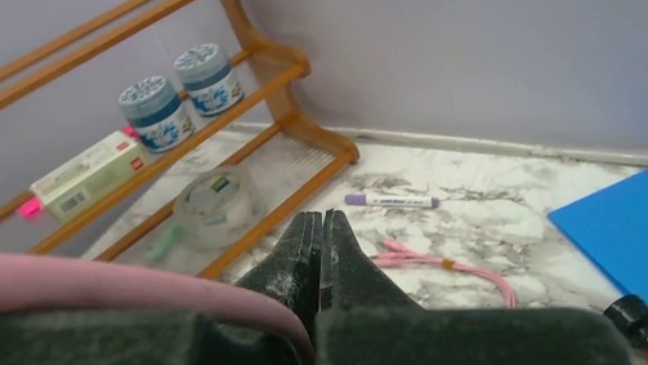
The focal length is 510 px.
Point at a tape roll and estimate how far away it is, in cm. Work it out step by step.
Position in the image: (217, 205)
Edges: (186, 231), (253, 183)
Size in the image = sqrt((253 - 186)**2 + (231 - 183)**2) = 82 px
Real size ~ 10.4 cm
Distance from the camera = focal length * real size / size in the image = 510 * 10.4 / 82 = 64.7 cm
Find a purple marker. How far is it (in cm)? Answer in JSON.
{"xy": [392, 200], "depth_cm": 64.5}
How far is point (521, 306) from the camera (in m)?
0.481
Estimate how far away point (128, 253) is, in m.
0.699
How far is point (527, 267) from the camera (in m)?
0.513
